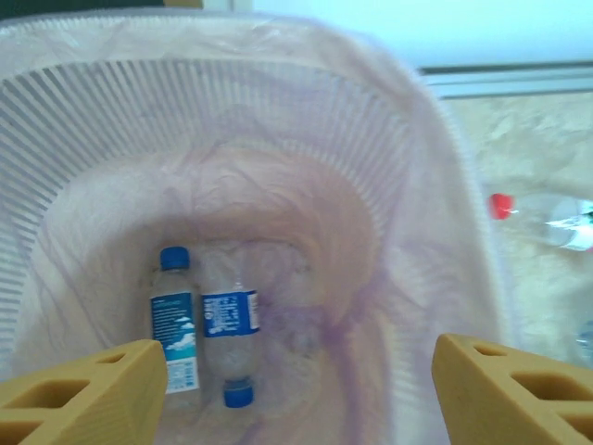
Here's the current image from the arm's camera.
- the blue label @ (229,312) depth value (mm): 355
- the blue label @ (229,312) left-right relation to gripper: left
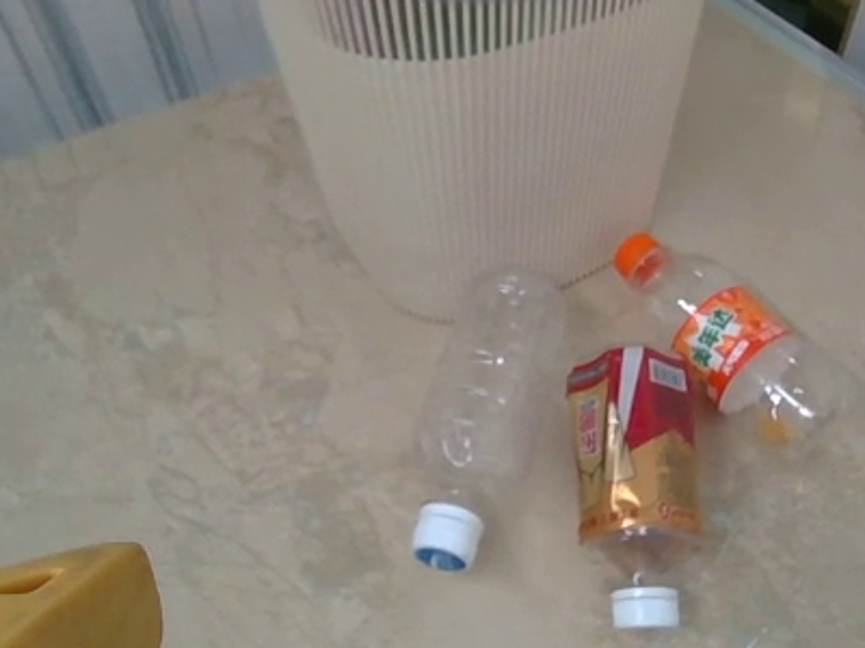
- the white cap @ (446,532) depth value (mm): 390
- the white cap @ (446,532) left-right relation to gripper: left
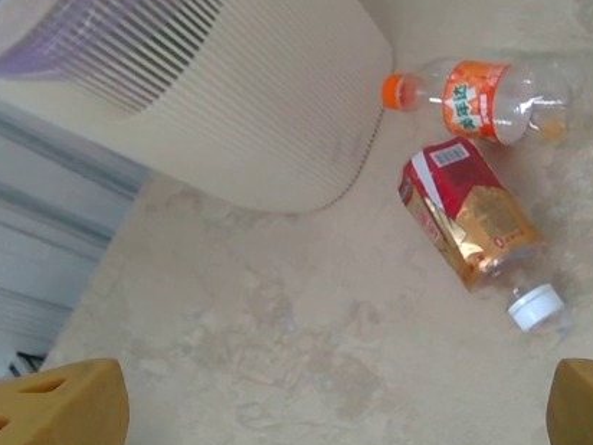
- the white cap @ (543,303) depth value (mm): 335
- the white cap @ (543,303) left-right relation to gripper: right
